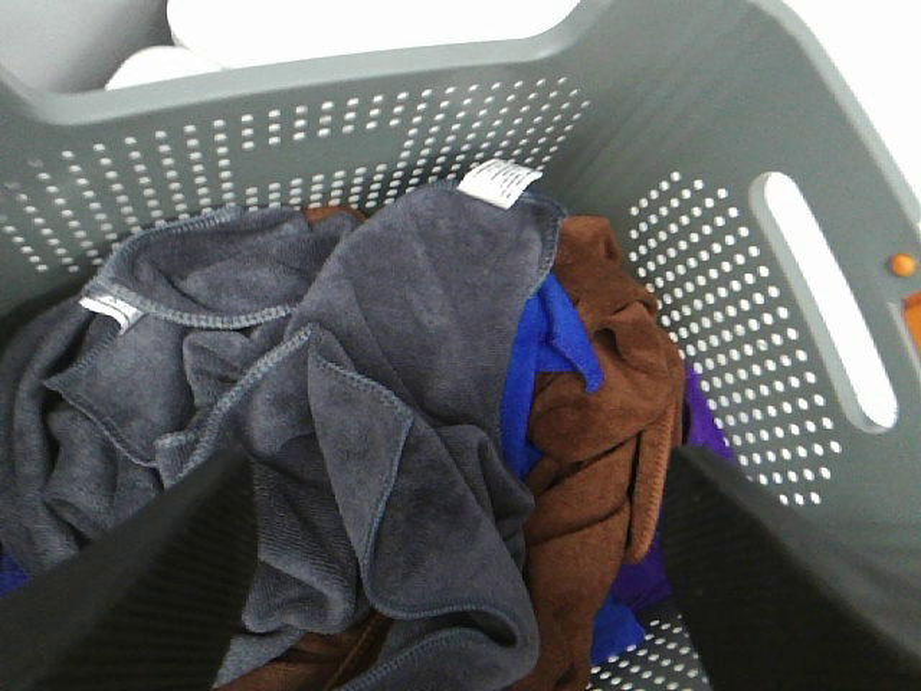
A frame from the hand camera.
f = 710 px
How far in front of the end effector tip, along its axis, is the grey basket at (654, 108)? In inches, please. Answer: Approximately 9.7in
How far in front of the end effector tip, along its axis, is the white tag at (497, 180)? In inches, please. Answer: Approximately 9.0in
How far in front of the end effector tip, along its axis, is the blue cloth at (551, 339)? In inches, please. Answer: Approximately 8.3in
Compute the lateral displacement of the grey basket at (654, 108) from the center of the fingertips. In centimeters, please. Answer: Right: 9.7cm
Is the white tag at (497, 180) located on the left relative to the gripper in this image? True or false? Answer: False
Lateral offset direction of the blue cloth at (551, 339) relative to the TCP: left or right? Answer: Right
